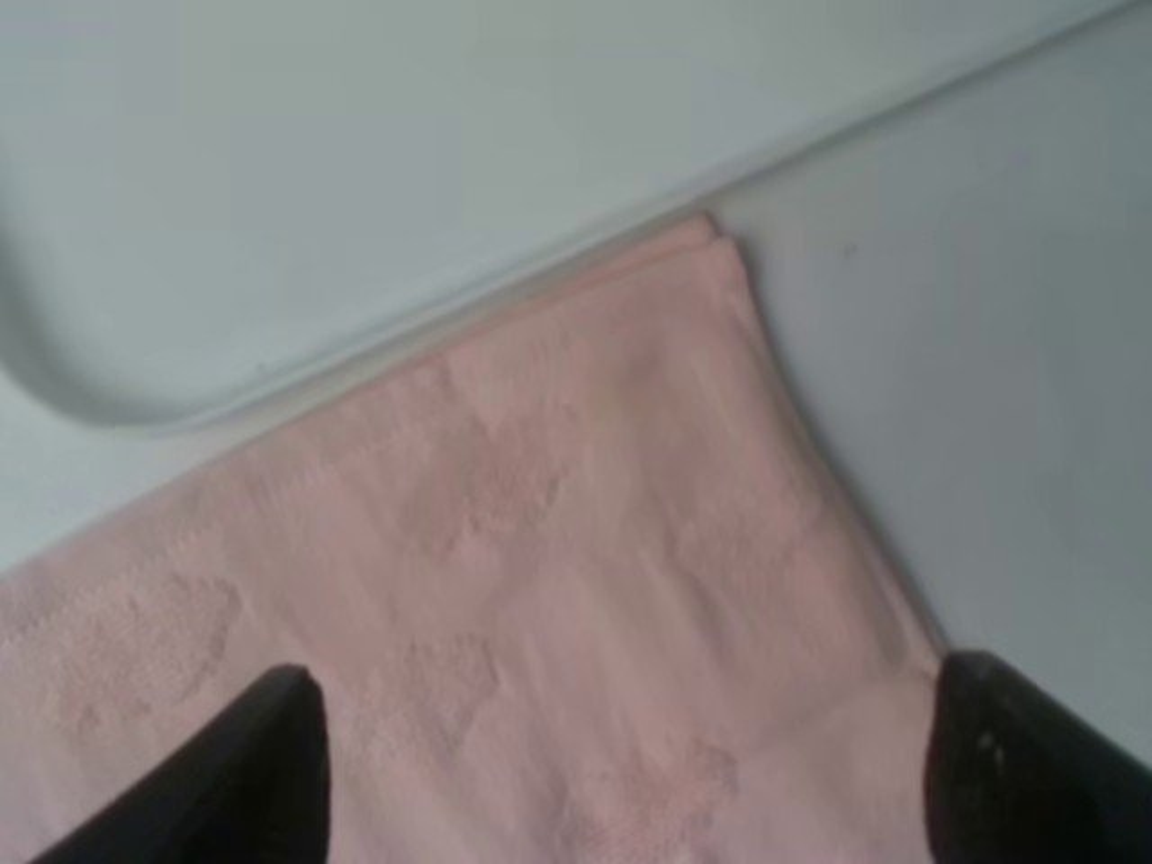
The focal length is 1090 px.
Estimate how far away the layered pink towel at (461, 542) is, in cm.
25.4
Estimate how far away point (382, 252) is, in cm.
26.0
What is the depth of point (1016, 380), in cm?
28.4
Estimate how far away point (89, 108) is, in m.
0.253
